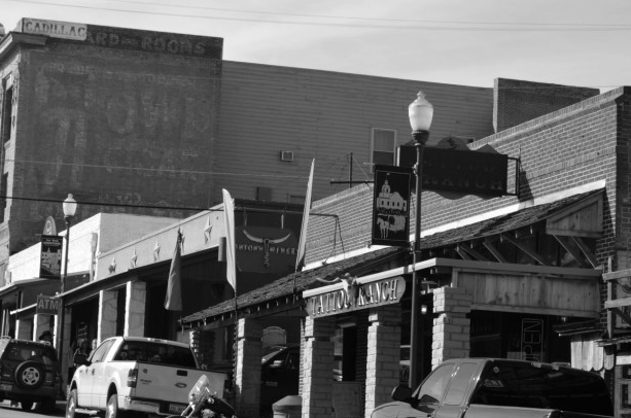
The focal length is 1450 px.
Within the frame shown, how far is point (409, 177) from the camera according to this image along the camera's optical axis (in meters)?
24.3

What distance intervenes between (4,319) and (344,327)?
95.5ft

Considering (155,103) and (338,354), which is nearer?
(338,354)

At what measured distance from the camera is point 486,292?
21051 mm

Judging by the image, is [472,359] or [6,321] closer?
[472,359]

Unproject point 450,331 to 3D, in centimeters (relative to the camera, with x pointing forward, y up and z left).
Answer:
(2080, -176, -194)

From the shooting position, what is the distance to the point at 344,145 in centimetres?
5551

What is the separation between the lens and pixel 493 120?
56123mm

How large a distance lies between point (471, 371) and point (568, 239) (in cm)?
718

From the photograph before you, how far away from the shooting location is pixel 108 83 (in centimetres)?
5556

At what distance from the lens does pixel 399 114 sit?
56575 mm

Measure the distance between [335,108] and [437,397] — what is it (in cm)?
4014

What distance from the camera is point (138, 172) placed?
183 feet

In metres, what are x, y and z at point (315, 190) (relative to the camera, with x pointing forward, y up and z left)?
(52.93, 0.66, 0.00)

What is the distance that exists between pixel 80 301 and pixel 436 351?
88.7 ft

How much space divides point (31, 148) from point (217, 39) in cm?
825

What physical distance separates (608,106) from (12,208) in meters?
39.1

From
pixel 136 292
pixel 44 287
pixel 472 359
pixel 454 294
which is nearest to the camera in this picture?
pixel 472 359

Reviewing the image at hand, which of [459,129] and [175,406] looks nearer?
[175,406]

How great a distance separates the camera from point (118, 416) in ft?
85.7

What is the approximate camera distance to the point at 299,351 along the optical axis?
3333 cm

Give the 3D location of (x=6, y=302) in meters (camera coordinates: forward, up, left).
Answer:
(58.03, -3.68, 12.21)

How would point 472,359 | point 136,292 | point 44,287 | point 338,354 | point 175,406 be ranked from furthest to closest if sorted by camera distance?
1. point 44,287
2. point 136,292
3. point 338,354
4. point 175,406
5. point 472,359
